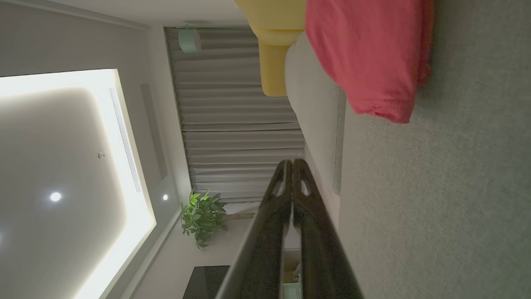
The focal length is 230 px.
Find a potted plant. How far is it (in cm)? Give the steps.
Position in the image: (203, 211)
Endpoints: (202, 196), (205, 246)
Span in the image = √((205 - 202)² + (246 - 196)²) = 50 px
Actual span ≈ 70.7 cm
Depth = focal length × actual span / span in the image = 230 × 70.7 / 50 = 325.2 cm
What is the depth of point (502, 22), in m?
0.112
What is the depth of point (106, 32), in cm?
245.1
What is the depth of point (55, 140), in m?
1.893
